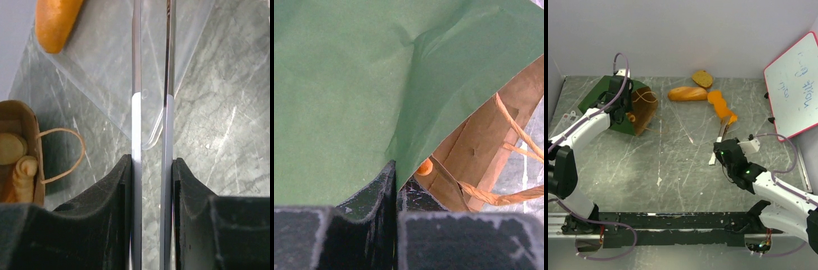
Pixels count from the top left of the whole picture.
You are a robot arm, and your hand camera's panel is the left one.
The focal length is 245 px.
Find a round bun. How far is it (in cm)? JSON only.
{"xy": [7, 148], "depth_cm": 49.1}
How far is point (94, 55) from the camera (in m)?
0.364
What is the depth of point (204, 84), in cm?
23.3
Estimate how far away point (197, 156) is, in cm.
24.3
